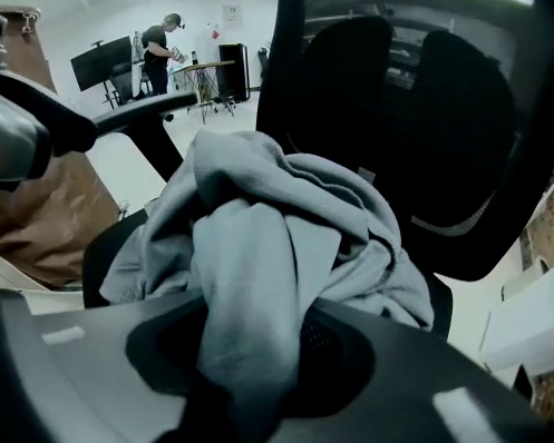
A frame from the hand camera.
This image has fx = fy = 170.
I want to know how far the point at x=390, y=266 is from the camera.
Approximately 11.5 centimetres.
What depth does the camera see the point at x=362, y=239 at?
Somewhere near 10.5 centimetres.
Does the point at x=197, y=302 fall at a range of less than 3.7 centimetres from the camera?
No.
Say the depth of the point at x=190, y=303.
Its depth is about 6.8 centimetres.
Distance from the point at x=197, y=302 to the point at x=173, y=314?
About 1.4 centimetres, straight-line.
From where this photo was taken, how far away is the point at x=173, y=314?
Roughly 5.8 centimetres from the viewpoint.
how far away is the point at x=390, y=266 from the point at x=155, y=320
About 14.4 centimetres.
